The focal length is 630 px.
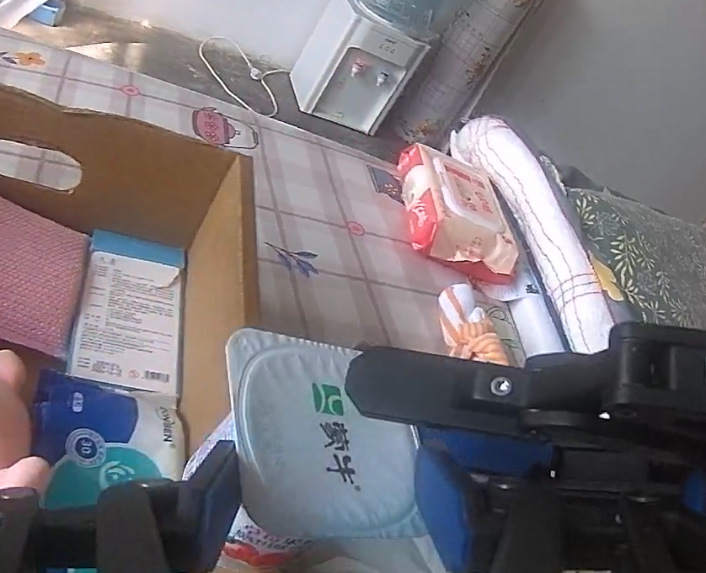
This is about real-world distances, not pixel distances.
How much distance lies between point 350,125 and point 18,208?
1648 millimetres

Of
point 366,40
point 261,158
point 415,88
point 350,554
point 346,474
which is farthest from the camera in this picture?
point 415,88

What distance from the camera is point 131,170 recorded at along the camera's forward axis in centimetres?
40.4

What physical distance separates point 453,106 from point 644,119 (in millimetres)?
951

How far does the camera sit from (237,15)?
184.3 cm

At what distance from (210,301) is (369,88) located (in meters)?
1.612

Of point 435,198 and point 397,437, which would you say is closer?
point 397,437

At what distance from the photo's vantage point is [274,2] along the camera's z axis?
1834mm

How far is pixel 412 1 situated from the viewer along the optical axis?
1.648m

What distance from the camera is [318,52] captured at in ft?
6.106

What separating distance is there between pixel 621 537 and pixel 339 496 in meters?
0.078

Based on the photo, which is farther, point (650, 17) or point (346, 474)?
point (650, 17)

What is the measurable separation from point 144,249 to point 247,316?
6.52 inches

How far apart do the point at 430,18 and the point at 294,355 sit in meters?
1.765

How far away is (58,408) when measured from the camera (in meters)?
0.298

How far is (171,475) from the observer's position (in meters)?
0.307

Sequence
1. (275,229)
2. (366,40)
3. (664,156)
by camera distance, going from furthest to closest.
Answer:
(664,156), (366,40), (275,229)

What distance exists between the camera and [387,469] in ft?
0.503

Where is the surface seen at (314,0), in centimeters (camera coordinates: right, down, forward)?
(-11.5, -90.9, 185.2)

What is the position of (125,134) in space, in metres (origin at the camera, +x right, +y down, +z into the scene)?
(-0.147, -0.100, 0.384)

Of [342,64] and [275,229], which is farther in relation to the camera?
[342,64]

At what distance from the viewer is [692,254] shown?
877 mm

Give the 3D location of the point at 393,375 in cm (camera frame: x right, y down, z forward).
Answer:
(1.0, 2.1, 14.5)
